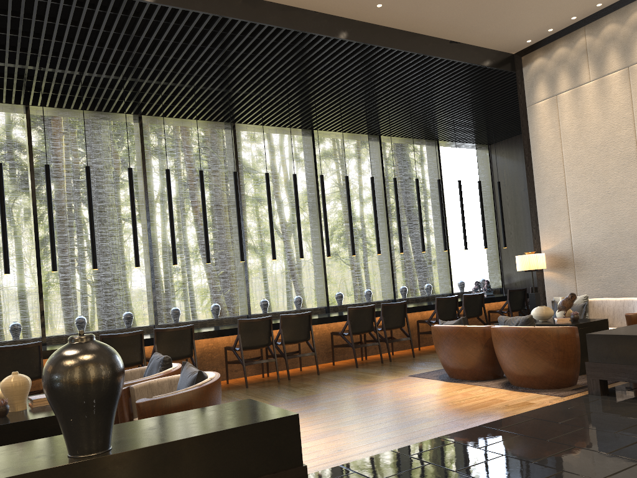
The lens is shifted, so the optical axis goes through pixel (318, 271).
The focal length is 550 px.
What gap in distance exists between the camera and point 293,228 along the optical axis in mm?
24307

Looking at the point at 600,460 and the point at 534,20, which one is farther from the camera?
the point at 534,20

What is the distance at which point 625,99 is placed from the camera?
6530 mm

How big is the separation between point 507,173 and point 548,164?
442 cm

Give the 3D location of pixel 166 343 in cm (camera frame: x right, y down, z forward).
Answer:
(-173, 82, 625)

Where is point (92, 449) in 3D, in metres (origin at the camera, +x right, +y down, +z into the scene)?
(-0.89, 0.70, 2.16)

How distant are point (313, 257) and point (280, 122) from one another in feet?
7.95

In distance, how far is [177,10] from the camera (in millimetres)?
5414

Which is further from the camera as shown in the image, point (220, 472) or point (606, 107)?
point (606, 107)

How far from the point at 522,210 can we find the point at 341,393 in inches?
293

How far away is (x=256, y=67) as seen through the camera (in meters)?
7.02

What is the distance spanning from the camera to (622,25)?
651 centimetres

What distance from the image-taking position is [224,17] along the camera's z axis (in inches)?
239

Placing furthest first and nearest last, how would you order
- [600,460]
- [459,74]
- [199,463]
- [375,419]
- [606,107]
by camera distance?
[459,74], [606,107], [375,419], [600,460], [199,463]

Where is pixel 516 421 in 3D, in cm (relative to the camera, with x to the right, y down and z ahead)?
(145, 110, 404)

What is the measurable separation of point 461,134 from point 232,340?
6.49 meters

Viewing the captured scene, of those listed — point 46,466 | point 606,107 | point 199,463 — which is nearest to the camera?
point 46,466

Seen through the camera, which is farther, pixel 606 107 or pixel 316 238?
pixel 316 238

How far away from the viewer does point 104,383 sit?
2.15 m

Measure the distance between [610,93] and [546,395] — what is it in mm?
4048

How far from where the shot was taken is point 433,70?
24.6 feet

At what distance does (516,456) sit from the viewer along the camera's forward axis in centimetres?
327

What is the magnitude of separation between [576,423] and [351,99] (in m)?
6.07
